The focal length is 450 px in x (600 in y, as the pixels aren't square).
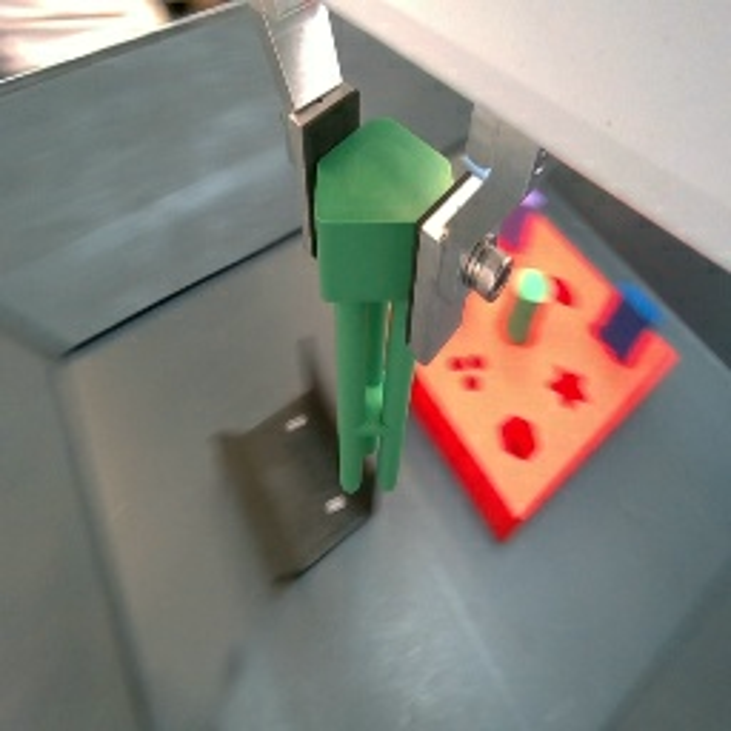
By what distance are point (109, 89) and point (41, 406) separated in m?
0.27

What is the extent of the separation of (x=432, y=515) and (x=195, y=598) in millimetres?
219

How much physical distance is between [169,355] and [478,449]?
33.4cm

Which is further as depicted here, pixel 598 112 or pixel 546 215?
pixel 546 215

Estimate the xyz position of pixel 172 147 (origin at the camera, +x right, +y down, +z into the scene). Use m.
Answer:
(-0.213, -0.189, 0.510)

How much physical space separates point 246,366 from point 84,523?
187mm

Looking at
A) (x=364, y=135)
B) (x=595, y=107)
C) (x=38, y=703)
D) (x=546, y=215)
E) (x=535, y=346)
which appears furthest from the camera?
(x=546, y=215)

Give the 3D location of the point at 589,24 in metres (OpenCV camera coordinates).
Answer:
(0.032, -0.035, 0.061)

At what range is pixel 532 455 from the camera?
0.40 metres

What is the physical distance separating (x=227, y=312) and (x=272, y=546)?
0.749 ft

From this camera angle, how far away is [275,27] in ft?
0.38

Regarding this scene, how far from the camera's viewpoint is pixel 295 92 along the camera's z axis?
4.91 inches

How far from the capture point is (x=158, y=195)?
19.98 inches

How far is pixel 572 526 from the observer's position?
419 millimetres

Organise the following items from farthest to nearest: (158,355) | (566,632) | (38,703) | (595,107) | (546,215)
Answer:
1. (546,215)
2. (158,355)
3. (566,632)
4. (38,703)
5. (595,107)

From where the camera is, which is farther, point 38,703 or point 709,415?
point 709,415

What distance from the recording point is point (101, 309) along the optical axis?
1.612 feet

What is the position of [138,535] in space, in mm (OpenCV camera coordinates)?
(-200, 117, 406)

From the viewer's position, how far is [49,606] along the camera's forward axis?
1.112ft

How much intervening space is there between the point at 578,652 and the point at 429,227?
376 mm

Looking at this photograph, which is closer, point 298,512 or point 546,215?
point 298,512

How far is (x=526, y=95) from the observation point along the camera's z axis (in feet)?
0.23

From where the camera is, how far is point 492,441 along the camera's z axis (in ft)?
1.31
